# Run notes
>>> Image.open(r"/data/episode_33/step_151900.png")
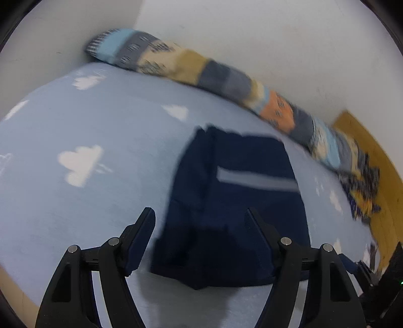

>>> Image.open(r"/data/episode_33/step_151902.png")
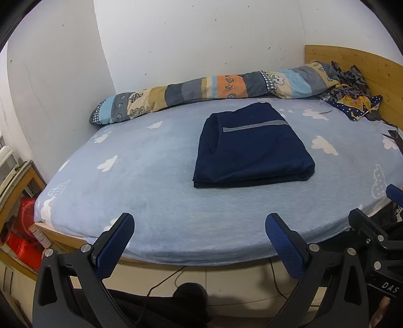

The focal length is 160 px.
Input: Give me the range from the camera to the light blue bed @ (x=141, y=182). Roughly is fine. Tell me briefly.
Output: About 377 millimetres from the camera.
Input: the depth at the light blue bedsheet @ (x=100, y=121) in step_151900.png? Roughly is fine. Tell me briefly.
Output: Close to 299 millimetres.
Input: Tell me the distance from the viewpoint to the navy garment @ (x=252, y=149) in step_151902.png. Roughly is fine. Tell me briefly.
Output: About 329 millimetres.
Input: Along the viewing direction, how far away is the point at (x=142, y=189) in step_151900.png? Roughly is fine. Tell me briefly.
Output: That's 237 millimetres.
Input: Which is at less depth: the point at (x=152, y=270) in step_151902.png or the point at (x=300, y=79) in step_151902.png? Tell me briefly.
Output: The point at (x=152, y=270) in step_151902.png is closer.
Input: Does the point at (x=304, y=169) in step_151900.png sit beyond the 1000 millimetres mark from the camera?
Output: no
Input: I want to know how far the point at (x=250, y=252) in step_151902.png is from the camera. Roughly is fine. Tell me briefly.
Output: The point at (x=250, y=252) in step_151902.png sits about 246 millimetres away.
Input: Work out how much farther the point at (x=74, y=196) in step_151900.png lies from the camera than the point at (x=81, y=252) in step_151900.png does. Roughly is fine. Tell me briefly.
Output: Roughly 119 millimetres.
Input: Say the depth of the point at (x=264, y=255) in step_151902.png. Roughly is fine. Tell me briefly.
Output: Depth: 255 millimetres.
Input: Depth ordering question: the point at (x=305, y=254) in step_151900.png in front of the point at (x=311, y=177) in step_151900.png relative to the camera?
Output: yes
